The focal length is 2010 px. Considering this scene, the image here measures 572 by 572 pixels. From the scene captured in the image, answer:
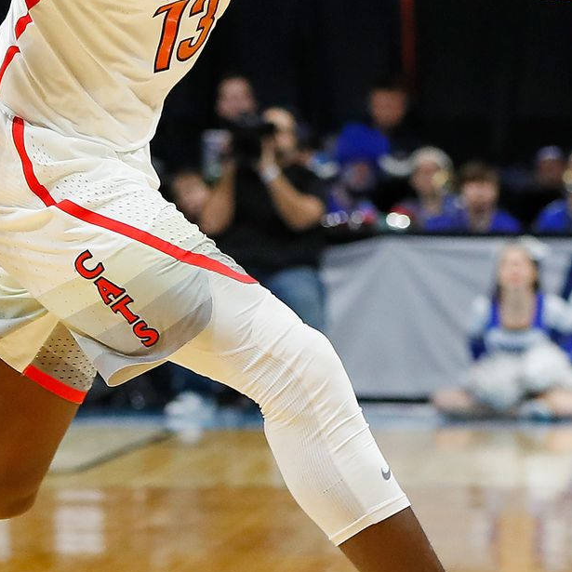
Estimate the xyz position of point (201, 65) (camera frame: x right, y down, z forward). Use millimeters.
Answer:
(-568, -1480, 13452)

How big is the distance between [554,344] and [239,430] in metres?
2.03

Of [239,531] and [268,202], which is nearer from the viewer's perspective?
[239,531]

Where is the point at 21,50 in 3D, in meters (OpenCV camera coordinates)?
(-0.55, -0.49, 4.18)

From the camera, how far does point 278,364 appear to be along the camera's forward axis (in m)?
4.03

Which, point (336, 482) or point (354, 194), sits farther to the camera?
point (354, 194)

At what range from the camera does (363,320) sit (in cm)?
1202

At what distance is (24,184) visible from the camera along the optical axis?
411 centimetres

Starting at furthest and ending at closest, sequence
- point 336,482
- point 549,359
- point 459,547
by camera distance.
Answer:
point 549,359
point 459,547
point 336,482

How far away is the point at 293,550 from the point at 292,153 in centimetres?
540

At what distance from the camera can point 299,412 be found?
13.4 feet

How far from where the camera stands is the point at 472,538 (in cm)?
716

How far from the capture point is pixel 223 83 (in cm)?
1326

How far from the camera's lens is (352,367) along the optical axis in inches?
472

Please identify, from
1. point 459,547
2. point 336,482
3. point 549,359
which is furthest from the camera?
point 549,359

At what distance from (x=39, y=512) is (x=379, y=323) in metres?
4.59

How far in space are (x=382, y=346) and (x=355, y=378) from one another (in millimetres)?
249

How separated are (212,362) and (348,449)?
1.06 feet

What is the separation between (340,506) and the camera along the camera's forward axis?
13.3 feet

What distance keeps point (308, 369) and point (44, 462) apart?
27.1 inches

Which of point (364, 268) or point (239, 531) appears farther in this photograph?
point (364, 268)

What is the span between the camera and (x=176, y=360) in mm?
4006

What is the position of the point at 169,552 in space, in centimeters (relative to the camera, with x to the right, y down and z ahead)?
(-39, 89, 681)
